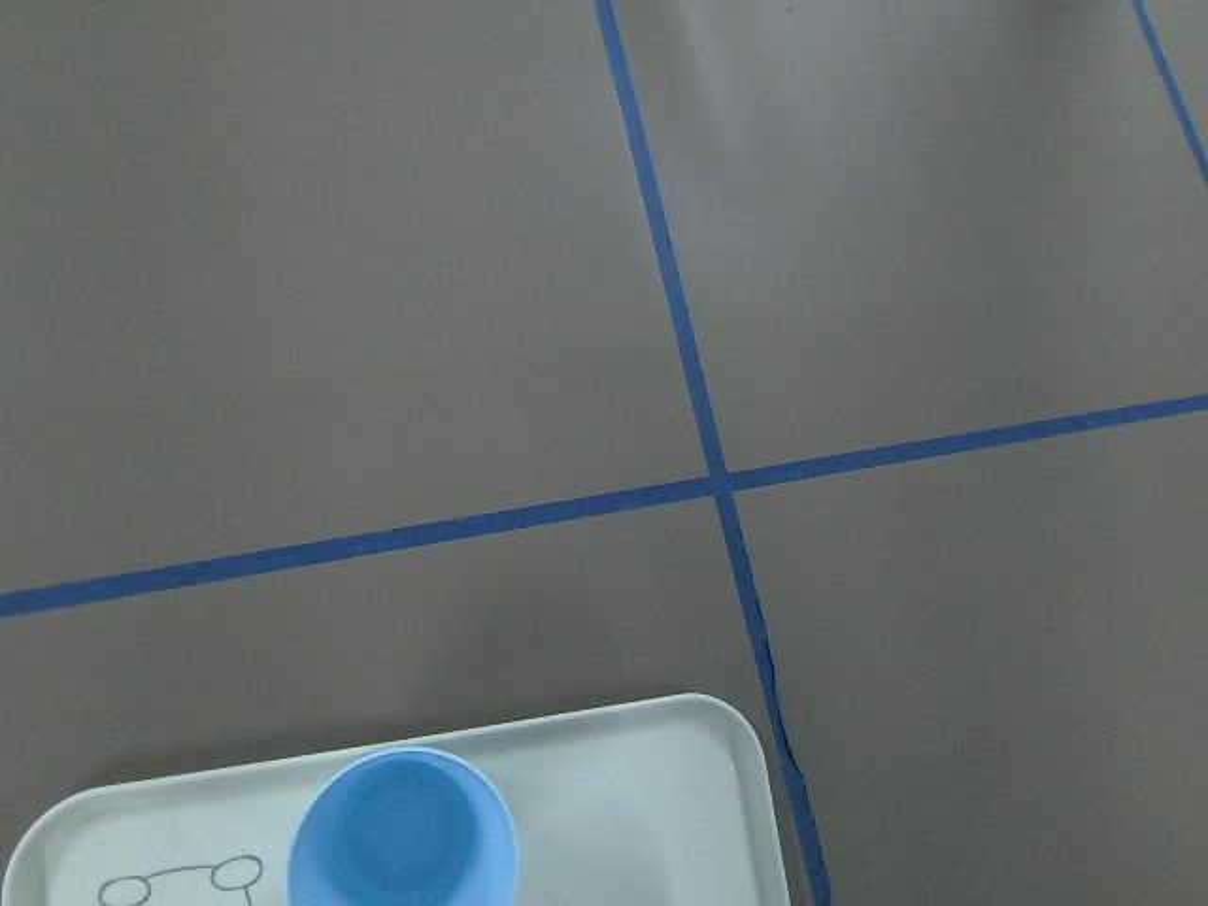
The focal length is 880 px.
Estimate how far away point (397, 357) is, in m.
0.42
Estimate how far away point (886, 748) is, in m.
0.43
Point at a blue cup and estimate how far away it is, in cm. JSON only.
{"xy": [408, 829], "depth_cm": 36.6}
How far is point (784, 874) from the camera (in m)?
0.40
